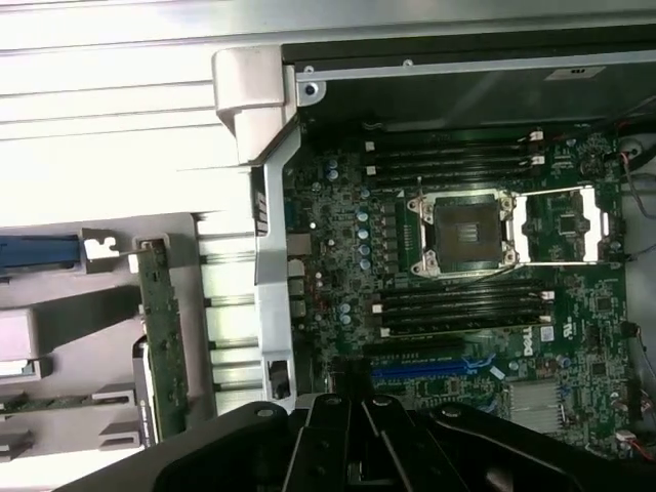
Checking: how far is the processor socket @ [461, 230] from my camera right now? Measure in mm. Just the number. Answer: 354
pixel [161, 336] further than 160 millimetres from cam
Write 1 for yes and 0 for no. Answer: 1
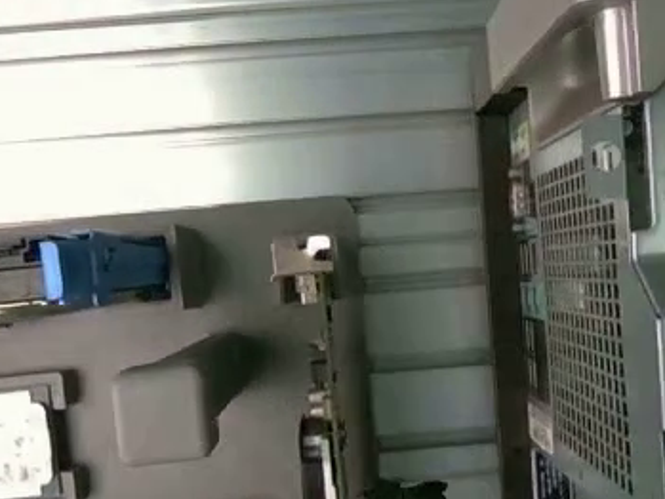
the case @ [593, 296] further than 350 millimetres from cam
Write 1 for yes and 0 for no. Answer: 0
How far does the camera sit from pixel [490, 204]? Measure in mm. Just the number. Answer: 356
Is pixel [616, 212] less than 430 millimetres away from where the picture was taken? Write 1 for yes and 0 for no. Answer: 1
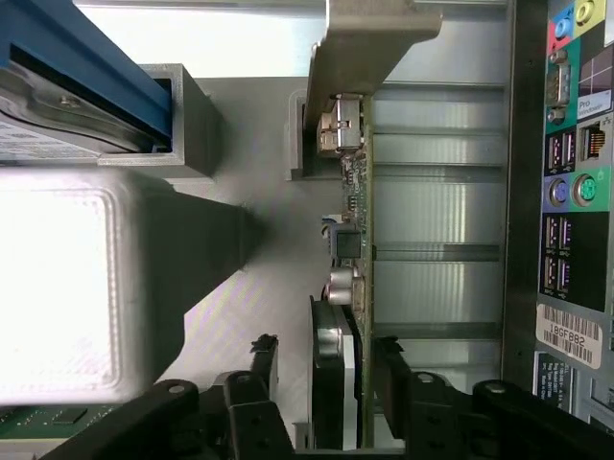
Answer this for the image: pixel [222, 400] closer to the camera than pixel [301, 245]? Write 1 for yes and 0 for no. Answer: 1
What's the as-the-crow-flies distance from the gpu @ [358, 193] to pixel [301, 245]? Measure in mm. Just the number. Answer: 73
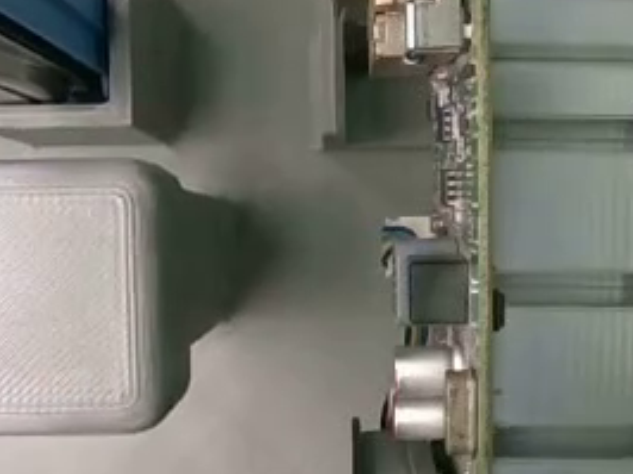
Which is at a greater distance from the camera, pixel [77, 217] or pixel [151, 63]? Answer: pixel [151, 63]
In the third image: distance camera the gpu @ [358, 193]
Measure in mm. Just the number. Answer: 116
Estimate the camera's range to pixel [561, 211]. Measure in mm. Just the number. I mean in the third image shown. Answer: 158
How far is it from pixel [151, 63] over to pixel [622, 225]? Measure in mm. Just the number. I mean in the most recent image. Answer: 124
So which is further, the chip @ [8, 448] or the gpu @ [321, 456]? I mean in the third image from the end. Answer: chip
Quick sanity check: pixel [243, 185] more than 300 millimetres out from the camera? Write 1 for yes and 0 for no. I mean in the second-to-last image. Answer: 0
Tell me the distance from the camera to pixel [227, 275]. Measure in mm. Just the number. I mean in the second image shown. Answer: 369
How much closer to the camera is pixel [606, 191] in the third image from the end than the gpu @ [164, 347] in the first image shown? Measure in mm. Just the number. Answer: 89
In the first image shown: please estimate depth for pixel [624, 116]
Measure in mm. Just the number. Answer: 346
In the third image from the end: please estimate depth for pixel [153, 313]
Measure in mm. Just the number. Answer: 367
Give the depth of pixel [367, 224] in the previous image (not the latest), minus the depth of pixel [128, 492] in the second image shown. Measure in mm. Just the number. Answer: -261
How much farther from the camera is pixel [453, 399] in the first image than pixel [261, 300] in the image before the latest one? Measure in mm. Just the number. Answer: 173
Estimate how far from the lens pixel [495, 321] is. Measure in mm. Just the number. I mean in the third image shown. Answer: 189
